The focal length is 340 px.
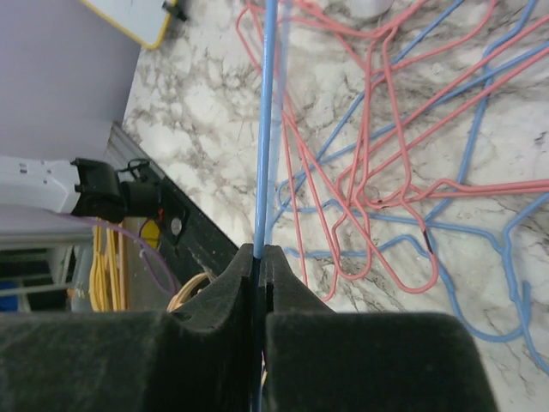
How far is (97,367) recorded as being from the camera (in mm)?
31

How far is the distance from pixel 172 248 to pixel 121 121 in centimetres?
39.2

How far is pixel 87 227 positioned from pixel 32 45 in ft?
1.319

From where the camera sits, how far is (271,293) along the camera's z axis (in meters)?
0.089

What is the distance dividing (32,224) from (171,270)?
407 millimetres

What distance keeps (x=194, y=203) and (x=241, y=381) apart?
0.484m

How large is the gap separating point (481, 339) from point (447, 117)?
0.173 m

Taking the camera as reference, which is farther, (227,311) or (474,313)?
(474,313)

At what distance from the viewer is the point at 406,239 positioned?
0.967ft

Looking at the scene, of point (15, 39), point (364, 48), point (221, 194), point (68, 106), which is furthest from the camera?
point (68, 106)

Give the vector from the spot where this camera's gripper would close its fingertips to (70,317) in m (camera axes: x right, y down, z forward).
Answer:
(-0.014, -0.007, -0.115)

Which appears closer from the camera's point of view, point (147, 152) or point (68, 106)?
point (147, 152)

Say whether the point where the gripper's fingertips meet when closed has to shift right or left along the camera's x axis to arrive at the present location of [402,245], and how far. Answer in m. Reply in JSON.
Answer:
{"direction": "right", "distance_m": 0.119}

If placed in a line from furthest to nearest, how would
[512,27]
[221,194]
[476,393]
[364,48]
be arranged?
1. [221,194]
2. [364,48]
3. [512,27]
4. [476,393]

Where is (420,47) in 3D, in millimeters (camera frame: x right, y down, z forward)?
(127, -140, 293)

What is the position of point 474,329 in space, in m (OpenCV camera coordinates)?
(0.153, 0.094, 0.258)

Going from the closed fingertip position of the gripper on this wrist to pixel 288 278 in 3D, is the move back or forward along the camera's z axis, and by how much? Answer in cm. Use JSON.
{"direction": "back", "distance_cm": 4.9}

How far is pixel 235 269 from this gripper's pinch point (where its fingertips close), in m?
0.041

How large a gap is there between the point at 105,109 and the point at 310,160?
582 mm

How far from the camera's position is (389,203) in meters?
0.302

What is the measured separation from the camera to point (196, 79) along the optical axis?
0.540 metres

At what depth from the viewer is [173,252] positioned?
0.565 metres

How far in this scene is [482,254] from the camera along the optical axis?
25.5 centimetres

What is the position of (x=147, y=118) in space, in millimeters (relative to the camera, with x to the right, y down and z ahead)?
(-250, -175, 657)

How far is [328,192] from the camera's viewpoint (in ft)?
1.169

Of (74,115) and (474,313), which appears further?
(74,115)

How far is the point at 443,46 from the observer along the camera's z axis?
280mm
